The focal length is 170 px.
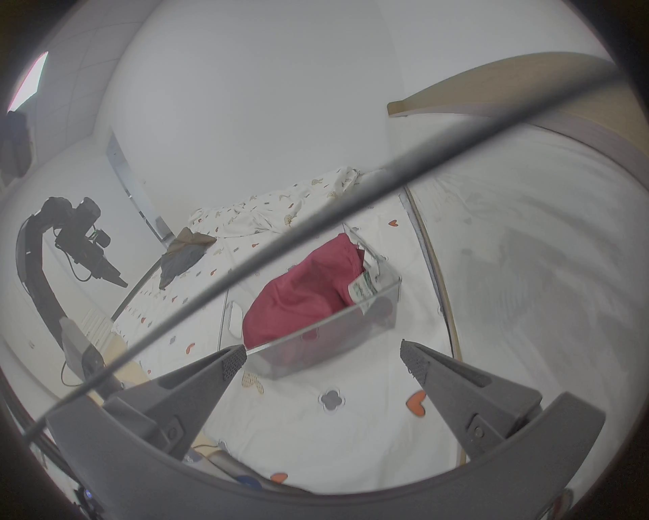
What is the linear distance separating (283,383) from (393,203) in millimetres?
740

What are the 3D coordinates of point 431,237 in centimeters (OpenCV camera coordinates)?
(26.5, -5.6, 38.8)

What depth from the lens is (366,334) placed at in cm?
30.9

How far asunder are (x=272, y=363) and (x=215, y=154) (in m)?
1.660

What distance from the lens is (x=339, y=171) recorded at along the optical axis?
101.9cm

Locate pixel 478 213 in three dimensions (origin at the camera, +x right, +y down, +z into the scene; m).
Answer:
(0.182, -0.055, 0.162)

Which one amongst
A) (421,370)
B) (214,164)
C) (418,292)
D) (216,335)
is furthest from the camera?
(214,164)

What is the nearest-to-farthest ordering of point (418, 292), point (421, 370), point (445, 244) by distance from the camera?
point (421, 370) < point (445, 244) < point (418, 292)

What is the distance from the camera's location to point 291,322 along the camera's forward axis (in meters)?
0.310

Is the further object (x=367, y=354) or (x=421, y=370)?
(x=367, y=354)

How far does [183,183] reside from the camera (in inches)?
58.83

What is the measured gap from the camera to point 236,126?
3.384 ft

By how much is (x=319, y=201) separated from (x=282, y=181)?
687 mm

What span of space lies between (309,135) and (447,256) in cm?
116.8

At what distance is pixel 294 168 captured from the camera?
1.205 m

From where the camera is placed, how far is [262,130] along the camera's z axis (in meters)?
1.042

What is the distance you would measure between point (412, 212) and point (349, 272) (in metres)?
0.455

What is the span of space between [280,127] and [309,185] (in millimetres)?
470

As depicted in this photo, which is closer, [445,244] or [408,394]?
[408,394]

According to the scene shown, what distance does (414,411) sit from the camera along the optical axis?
20.3 cm

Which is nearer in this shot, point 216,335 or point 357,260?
point 357,260

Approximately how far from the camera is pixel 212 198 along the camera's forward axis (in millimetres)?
1545

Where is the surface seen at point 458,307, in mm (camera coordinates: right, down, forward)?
(223, 77, 243)
